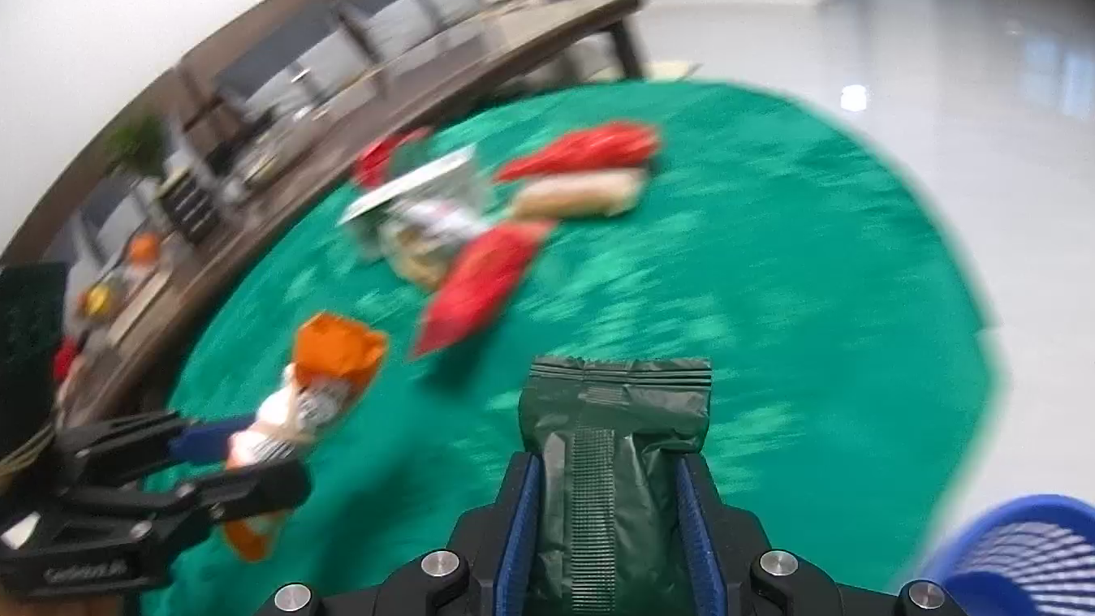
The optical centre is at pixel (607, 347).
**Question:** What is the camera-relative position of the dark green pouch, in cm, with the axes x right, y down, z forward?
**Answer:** (0.1, 3.0, 11.4)

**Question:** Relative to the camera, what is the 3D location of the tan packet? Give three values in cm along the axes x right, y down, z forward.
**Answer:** (-1.3, -9.3, 30.6)

